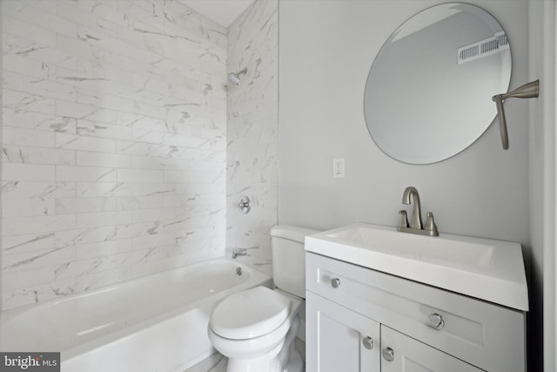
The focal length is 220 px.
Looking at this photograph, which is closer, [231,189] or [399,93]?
[399,93]

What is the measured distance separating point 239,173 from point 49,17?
64.7 inches

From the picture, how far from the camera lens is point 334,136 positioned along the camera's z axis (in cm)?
141

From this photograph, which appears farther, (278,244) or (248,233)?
(248,233)

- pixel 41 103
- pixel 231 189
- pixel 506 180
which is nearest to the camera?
pixel 506 180

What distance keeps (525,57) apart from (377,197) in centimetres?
76

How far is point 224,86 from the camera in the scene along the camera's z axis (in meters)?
2.30

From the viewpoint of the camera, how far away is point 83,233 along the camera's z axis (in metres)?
1.57

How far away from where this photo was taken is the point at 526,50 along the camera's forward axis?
31.4 inches

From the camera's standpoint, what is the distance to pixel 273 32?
1.80m

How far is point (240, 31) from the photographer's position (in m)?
2.15

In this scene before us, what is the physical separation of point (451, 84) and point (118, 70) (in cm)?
216

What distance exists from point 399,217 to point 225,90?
204 cm

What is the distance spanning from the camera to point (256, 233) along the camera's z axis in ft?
6.46

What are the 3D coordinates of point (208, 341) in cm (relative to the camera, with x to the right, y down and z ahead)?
(-43, 97, 137)

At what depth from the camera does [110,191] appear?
1676mm

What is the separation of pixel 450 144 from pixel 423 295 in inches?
27.4

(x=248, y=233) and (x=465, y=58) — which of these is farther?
(x=248, y=233)

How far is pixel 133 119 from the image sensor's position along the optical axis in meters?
1.77

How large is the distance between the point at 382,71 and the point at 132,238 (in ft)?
6.88

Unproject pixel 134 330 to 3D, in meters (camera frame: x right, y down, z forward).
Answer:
(-0.73, 0.73, 1.12)

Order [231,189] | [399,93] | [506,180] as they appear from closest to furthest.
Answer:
[506,180]
[399,93]
[231,189]

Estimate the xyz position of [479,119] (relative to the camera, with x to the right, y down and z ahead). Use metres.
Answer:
(0.82, -0.27, 0.90)
